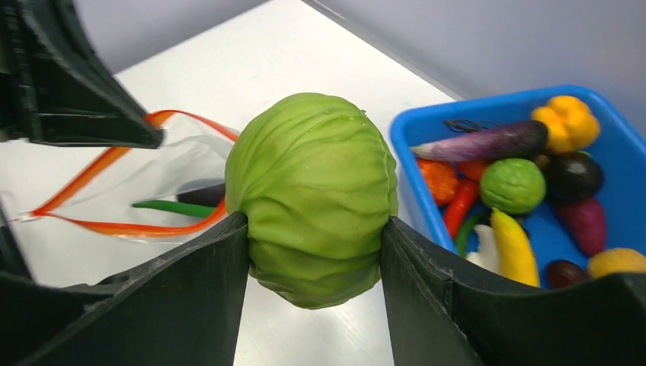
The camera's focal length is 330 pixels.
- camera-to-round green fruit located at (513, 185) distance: 384 millimeters.
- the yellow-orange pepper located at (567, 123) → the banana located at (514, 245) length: 172 millimeters.
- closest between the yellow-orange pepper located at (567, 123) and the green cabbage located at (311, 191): The green cabbage.
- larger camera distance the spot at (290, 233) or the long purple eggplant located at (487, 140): The long purple eggplant located at (487, 140).
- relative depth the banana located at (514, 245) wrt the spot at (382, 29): -316 millimeters.
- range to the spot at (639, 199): 403 millimeters.
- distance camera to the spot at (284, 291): 134 millimeters.
